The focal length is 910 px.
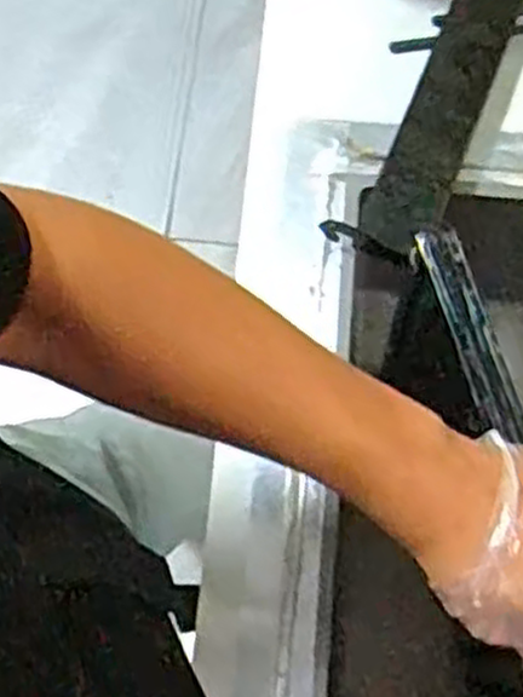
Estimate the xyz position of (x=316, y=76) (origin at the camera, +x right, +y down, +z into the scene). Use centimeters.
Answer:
(4.5, -22.0, 71.2)

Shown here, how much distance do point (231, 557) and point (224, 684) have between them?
0.238ft

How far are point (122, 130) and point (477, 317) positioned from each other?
138.9 centimetres

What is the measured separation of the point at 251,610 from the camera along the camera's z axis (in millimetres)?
597

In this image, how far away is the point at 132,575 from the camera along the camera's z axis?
19.48 inches

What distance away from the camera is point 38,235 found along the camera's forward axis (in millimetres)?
344

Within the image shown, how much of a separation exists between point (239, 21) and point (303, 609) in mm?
1375

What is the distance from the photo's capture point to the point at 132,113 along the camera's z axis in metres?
1.784

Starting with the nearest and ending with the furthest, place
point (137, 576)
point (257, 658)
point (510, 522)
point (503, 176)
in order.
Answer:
point (510, 522), point (137, 576), point (257, 658), point (503, 176)

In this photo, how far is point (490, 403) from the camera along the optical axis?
1.771 feet

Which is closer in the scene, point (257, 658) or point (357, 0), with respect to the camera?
point (257, 658)

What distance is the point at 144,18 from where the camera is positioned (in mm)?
1734

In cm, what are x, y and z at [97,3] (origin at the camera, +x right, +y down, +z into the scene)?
(-32.9, -69.0, 172.9)

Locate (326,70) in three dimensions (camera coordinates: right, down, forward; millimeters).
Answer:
(53, -225, 712)

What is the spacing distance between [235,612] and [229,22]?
1.373 meters

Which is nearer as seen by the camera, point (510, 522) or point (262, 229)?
point (510, 522)

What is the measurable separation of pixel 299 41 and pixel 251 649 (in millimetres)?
452

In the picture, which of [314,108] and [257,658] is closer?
[257,658]

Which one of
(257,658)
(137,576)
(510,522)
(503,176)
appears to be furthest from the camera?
(503,176)

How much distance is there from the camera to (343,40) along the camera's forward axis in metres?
0.710

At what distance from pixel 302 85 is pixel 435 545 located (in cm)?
41.4

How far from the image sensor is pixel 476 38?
0.692 metres

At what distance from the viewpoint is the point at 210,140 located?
1.773 meters
